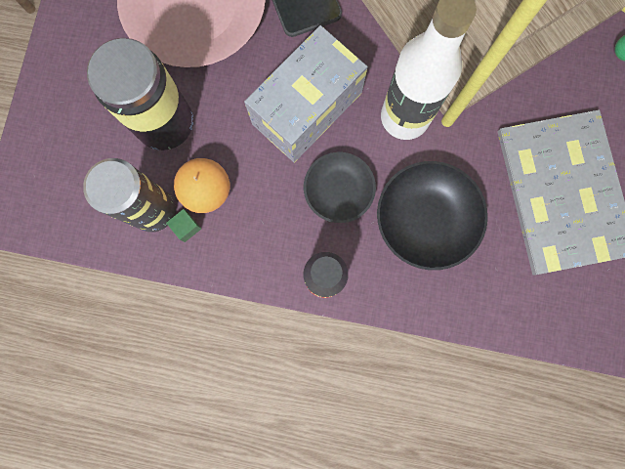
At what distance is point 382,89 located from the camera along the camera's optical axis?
640mm

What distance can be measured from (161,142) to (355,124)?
0.746 feet

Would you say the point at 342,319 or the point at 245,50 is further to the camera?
the point at 245,50

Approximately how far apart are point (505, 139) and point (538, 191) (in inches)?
2.81

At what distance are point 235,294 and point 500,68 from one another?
1.347 ft

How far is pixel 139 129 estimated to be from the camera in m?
0.551

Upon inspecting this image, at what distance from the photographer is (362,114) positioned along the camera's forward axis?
2.085 feet

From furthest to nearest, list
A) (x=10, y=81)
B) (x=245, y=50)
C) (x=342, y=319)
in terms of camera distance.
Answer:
(x=10, y=81) > (x=245, y=50) > (x=342, y=319)

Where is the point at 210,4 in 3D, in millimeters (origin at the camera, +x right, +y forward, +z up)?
(-126, 651, 283)

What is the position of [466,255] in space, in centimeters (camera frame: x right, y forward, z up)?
(17.0, 58.4, -2.3)

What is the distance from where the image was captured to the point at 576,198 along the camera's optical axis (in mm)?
609

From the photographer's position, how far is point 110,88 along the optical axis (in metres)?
0.489

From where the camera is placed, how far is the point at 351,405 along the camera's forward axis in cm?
140.0

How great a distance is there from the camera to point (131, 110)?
50.5 centimetres

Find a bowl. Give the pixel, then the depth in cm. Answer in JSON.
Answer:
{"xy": [432, 215], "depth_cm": 61.5}

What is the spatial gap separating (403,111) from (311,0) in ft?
0.682

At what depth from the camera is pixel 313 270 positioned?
19.79 inches

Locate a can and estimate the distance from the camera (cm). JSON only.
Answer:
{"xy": [128, 195], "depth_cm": 48.7}

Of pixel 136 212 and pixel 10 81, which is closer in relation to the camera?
pixel 136 212
